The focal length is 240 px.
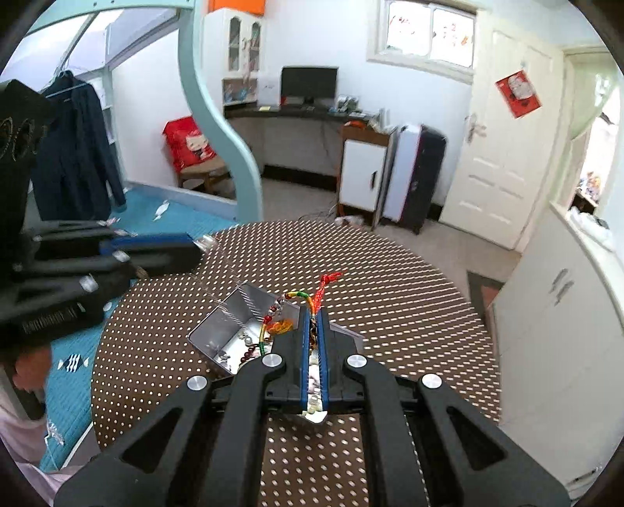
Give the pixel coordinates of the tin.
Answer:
(230,326)

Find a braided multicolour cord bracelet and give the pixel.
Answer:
(311,302)

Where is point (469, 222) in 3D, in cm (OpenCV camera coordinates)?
(140.5, -28.6, 179.7)

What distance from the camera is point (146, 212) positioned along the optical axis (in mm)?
989

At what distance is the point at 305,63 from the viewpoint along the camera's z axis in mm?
1623

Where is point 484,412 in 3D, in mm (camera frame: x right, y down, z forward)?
(203, 185, 180)

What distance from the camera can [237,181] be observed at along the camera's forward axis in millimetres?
805

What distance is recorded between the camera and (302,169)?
91.97 inches

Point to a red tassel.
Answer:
(330, 279)

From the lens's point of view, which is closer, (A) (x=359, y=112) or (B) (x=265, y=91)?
(A) (x=359, y=112)

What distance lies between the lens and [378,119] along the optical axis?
1.701 metres

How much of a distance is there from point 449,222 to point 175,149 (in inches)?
91.92

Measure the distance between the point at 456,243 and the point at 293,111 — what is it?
5.439 ft

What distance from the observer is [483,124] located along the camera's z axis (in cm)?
129.9

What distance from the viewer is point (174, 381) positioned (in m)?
0.207

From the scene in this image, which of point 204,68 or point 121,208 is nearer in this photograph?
point 121,208

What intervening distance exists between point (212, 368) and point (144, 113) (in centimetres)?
175.1

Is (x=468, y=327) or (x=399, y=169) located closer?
(x=468, y=327)

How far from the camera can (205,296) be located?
1.011ft

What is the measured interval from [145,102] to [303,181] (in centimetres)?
166.9
